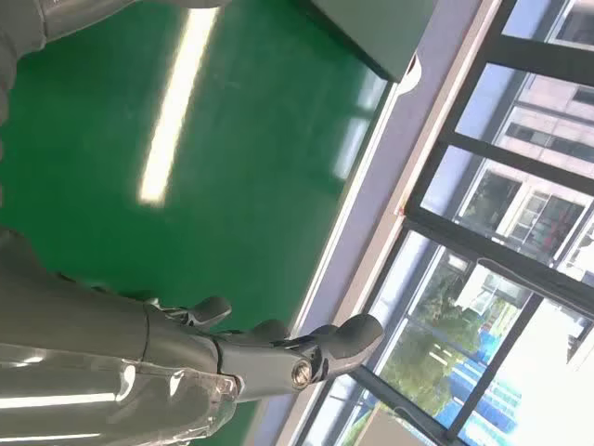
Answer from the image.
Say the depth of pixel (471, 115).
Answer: About 2.6 m from the camera.
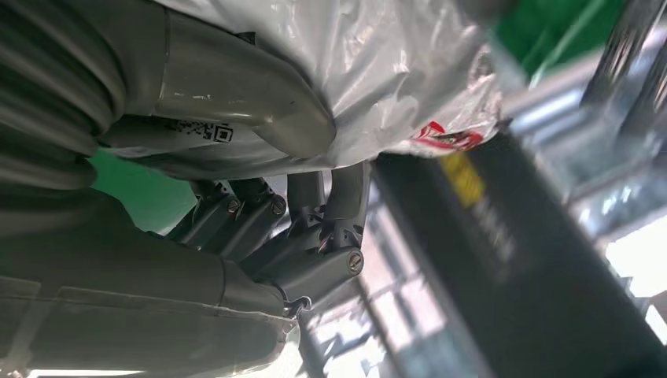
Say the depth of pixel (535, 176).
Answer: About 0.3 m from the camera.
